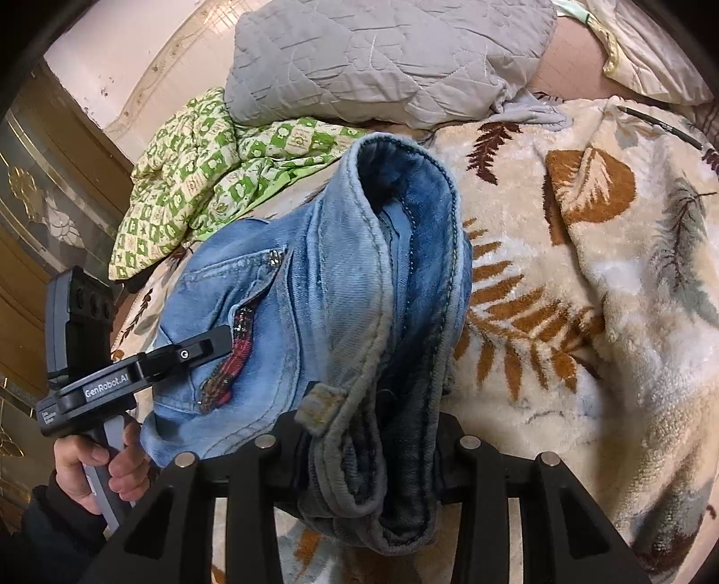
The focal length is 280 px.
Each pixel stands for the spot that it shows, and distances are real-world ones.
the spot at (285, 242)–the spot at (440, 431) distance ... 5.2in.
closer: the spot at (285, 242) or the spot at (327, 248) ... The spot at (327, 248).
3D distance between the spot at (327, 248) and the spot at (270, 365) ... 2.8in.
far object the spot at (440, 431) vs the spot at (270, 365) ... The spot at (270, 365).
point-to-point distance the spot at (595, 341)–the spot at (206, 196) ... 21.1in.
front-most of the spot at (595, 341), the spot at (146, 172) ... The spot at (595, 341).
